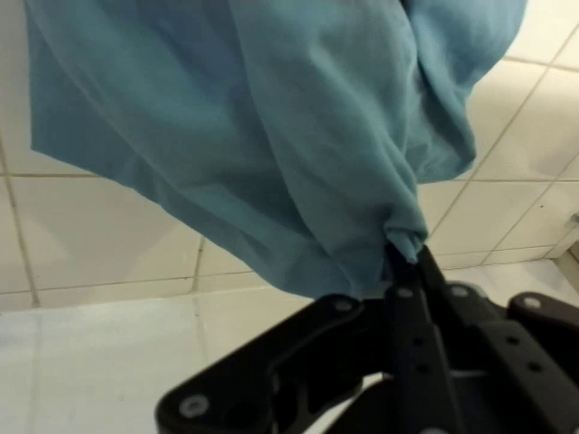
In this image, the depth of point (55, 332) is roughly 13.5 inches.
The estimated depth of point (3, 241) from the camera is 11.6 inches.
The camera's distance to point (431, 276) is greater than its distance to point (447, 406) by 2.4 inches.
distance from point (525, 56) to point (447, 406) is roughly 11.2 inches
The distance between the lens and point (525, 56) is 11.2 inches.
The vector from point (55, 332) to point (431, 276) has a length of 12.1 inches.
Point (195, 325) appears at a camera distance of 14.6 inches.
